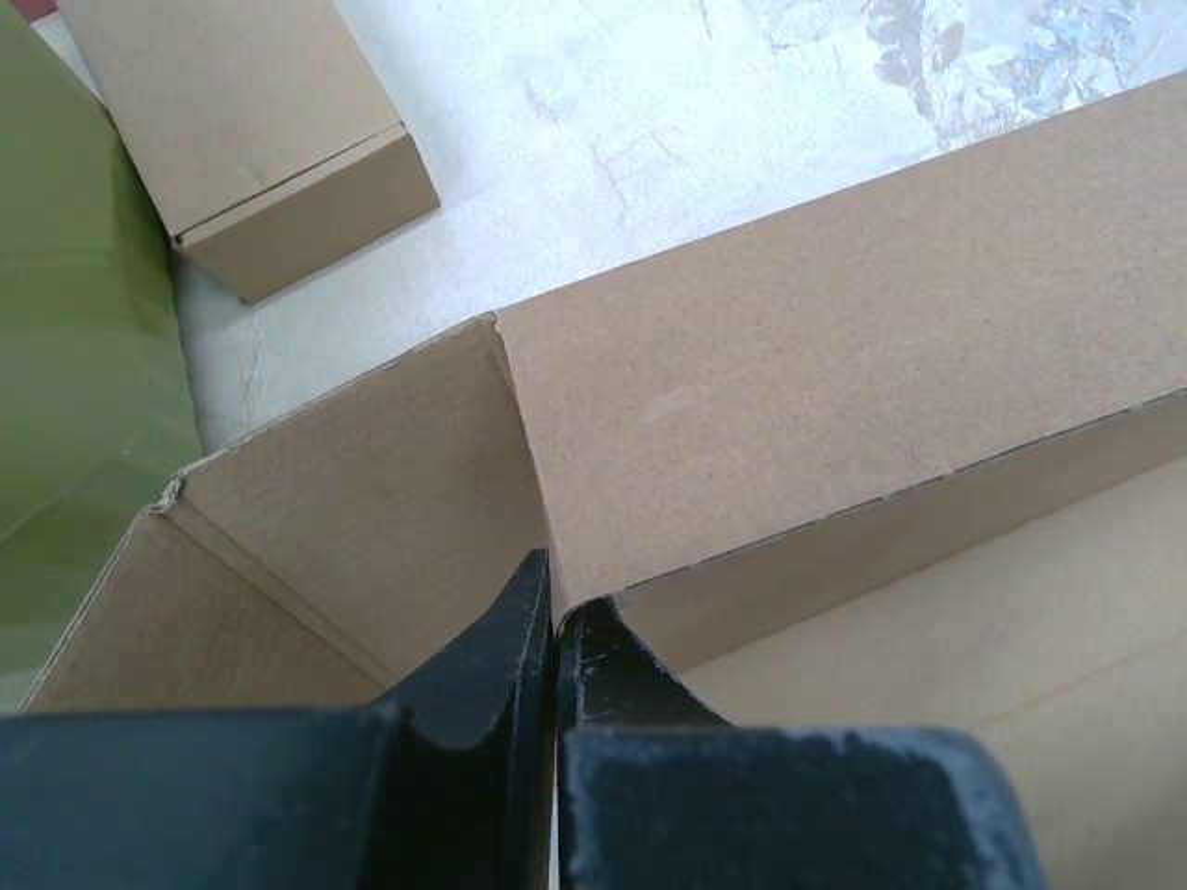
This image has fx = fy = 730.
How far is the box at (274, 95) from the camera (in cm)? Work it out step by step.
Real size ≈ 8.9 cm
Edges: (136, 162), (360, 54)
Apparent size = sqrt((360 - 136)^2 + (162 - 54)^2) = 249 px
Depth = focal length * real size / apparent size = 730 * 8.9 / 249 = 26.1 cm
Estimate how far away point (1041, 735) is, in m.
0.253
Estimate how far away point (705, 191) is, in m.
0.307
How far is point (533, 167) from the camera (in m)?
0.311
